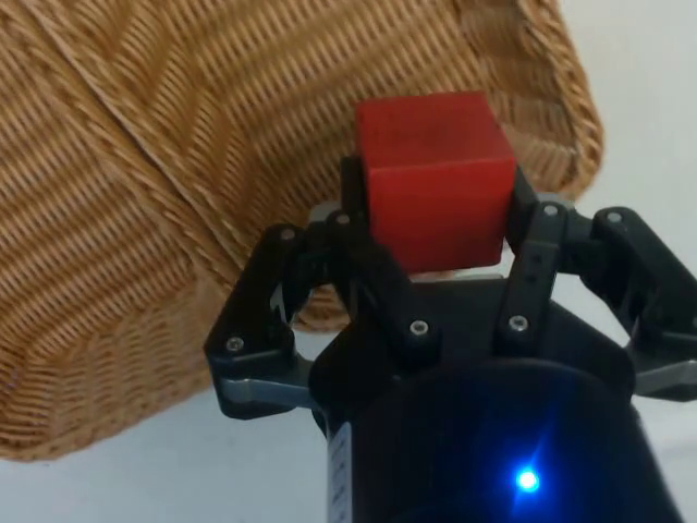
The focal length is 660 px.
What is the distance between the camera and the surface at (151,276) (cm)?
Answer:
Around 40.7 centimeters.
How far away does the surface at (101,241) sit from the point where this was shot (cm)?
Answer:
Around 38.9 centimeters.
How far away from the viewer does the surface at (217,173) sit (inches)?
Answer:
Around 13.0 inches.
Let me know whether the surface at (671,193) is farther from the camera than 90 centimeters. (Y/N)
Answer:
N.
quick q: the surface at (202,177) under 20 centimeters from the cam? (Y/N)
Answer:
N.
